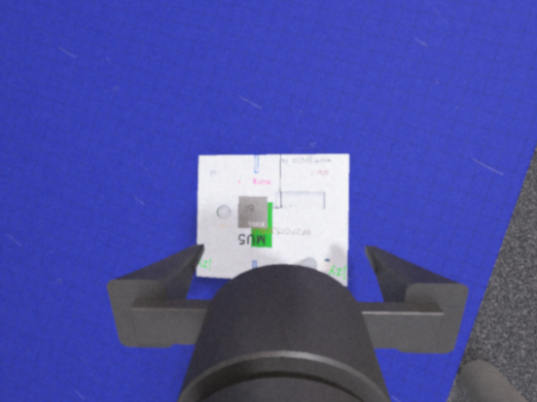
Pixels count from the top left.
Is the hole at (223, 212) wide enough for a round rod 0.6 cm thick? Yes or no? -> Yes
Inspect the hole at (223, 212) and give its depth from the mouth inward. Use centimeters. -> 0.4 cm
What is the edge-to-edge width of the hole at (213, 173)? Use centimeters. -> 0.6 cm
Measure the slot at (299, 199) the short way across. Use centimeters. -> 1.3 cm
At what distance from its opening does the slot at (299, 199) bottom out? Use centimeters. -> 0.5 cm
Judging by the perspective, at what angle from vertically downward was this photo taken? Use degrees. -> 12 degrees
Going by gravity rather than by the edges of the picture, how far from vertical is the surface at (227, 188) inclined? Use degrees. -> 90 degrees
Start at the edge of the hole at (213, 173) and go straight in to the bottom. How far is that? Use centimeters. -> 0.3 cm
